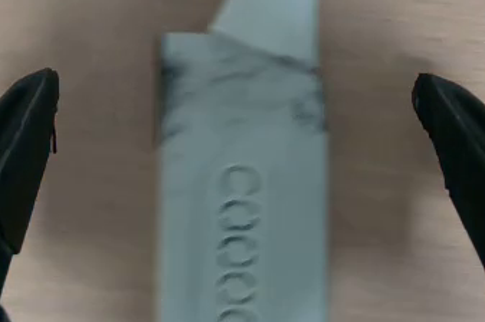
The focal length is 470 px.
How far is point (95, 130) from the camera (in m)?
0.135
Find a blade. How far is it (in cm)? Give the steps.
Location: (243, 127)
Opposite edges: (161, 188), (325, 190)
Apparent size = sqrt((325 - 161)^2 + (190 - 188)^2) = 164 px
Actual size: about 4.2 cm
Depth = focal length * actual size / apparent size = 470 * 4.2 / 164 = 12.0 cm
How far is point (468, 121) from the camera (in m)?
0.101
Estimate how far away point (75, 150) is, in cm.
13.5
